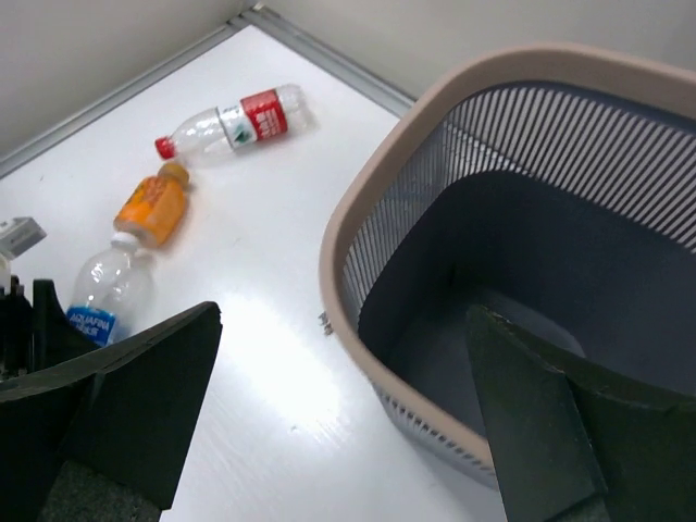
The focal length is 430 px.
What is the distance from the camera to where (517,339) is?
0.347 ft

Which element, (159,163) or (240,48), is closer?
(159,163)

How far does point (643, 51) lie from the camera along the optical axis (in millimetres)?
400

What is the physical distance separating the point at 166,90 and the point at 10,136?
0.272 meters

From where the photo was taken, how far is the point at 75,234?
59.9 centimetres

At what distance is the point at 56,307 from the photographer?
0.416 metres

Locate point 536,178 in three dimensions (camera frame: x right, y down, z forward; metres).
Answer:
(0.147, -0.065, 0.348)

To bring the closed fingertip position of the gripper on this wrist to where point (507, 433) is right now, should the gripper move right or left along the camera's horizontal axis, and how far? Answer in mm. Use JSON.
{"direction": "right", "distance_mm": 44}

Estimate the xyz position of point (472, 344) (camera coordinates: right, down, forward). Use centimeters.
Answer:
(3.7, 2.8, 13.9)

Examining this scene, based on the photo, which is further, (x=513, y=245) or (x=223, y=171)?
(x=223, y=171)

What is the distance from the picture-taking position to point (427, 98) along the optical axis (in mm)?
259

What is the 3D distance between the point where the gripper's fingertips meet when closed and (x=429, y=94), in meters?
0.171

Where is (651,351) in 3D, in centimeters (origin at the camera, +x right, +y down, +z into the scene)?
(23.2, 7.4, 33.3)

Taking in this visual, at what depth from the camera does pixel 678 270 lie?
0.314m

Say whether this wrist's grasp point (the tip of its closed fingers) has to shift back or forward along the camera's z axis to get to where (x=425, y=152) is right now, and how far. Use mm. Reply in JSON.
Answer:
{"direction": "forward", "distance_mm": 134}

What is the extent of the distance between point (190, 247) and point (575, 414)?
1.871ft

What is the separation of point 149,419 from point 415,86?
66.5cm

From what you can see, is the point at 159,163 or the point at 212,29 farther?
the point at 212,29

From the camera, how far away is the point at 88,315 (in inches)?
19.27

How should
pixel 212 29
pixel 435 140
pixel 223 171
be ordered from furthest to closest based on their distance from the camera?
pixel 212 29 → pixel 223 171 → pixel 435 140

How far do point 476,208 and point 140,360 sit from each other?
341 millimetres

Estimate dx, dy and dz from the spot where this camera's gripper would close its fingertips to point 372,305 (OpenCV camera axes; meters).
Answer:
(0.017, 0.016, 0.174)

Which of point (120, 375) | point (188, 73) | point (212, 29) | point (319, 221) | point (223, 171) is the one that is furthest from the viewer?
point (212, 29)

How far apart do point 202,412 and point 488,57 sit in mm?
443

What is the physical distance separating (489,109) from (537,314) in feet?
0.891

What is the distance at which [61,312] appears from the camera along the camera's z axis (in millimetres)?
422

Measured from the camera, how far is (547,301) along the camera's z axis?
1.492 ft
